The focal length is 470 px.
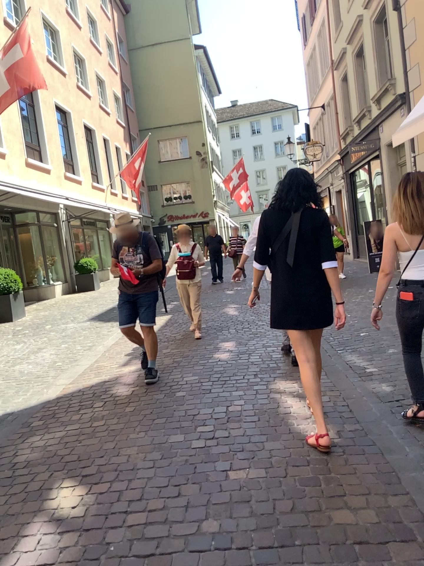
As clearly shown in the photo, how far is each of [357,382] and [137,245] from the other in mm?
2297

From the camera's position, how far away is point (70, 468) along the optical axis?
2.86m

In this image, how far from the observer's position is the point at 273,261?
9.61 ft

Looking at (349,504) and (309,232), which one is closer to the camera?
(349,504)

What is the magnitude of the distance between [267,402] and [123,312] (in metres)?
1.65

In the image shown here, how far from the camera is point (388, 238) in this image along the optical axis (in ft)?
9.11

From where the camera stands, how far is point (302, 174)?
290cm

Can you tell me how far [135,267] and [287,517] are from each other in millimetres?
2712

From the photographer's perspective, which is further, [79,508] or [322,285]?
[322,285]

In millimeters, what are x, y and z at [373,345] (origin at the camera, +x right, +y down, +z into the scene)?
(1673, 663, 4922)

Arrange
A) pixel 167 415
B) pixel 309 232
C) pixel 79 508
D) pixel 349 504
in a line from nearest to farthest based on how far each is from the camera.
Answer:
pixel 349 504
pixel 79 508
pixel 309 232
pixel 167 415

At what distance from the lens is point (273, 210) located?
9.86 ft

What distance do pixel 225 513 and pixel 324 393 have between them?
5.52ft

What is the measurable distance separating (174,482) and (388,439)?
51.5 inches

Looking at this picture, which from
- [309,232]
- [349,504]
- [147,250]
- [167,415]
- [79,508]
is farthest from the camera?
[147,250]

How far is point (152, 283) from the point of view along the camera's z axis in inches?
180

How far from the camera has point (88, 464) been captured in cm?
288

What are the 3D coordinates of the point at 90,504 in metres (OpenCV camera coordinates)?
(-0.63, 1.14, 2.42)

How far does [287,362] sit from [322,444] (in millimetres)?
1847

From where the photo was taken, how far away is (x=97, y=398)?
4.17 metres

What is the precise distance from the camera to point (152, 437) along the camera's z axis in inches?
124

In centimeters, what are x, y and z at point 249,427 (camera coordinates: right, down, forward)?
(25, 98, 318)
